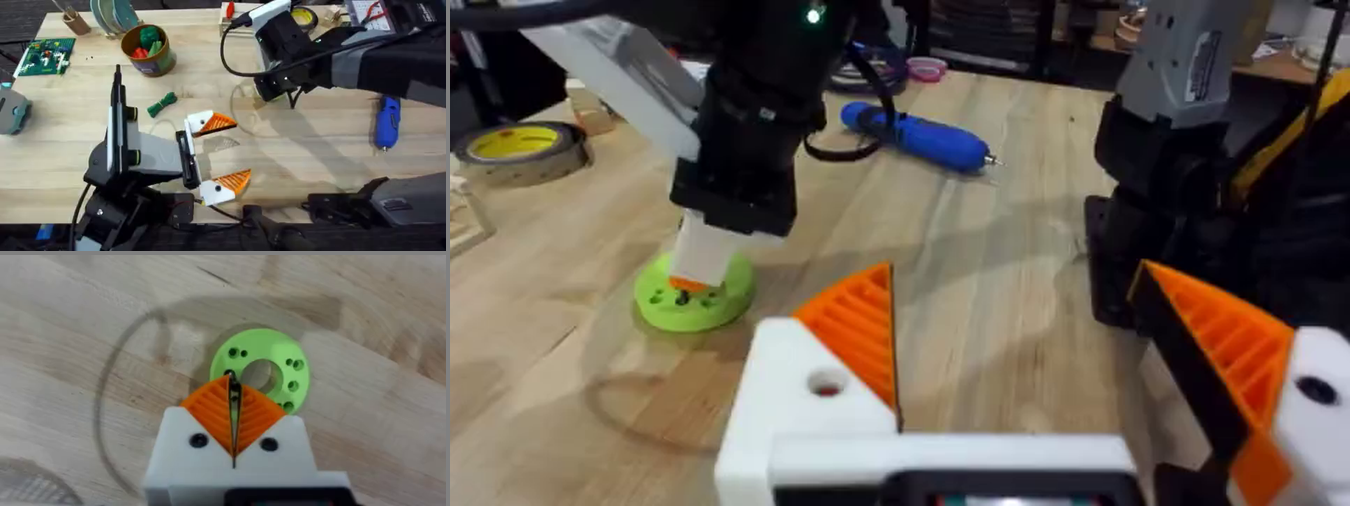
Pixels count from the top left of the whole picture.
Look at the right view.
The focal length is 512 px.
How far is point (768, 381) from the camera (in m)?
0.134
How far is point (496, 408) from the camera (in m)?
0.321
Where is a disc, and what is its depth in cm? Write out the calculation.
Pixel: (691, 301)
Endpoints: (633, 291), (753, 291)
Apparent size = 753 - 633 = 120 px
Physical size ≈ 8.7 cm
Distance = focal length * physical size / apparent size = 512 * 8.7 / 120 = 37.1 cm
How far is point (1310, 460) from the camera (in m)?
0.145
